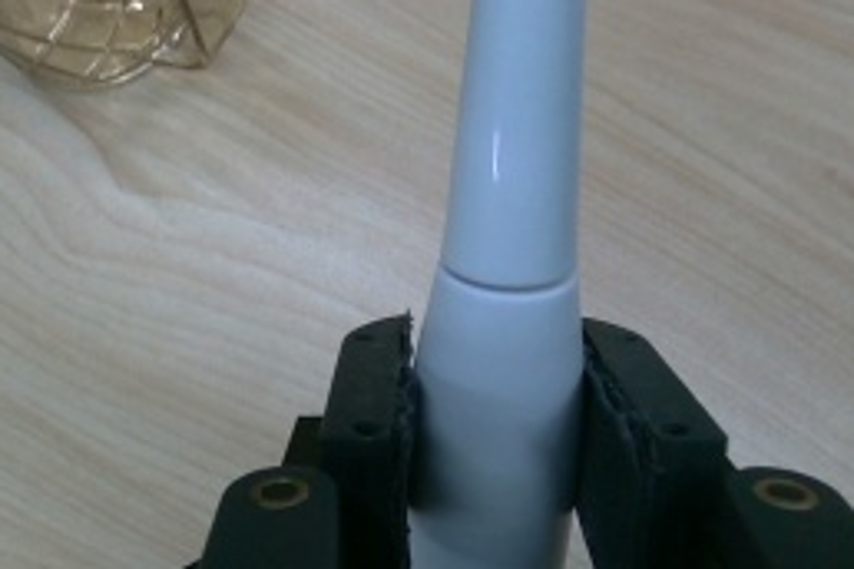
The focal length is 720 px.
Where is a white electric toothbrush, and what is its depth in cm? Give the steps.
Position in the image: (501, 325)
Edges: (426, 328), (582, 334)
Size in the image = √((582 - 426)² + (334 - 328)²) = 156 px
Physical size ≈ 1.9 cm
Distance = focal length · physical size / size in the image = 720 · 1.9 / 156 = 8.8 cm
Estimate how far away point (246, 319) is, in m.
0.216
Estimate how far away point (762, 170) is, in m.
0.215
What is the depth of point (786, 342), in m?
0.205
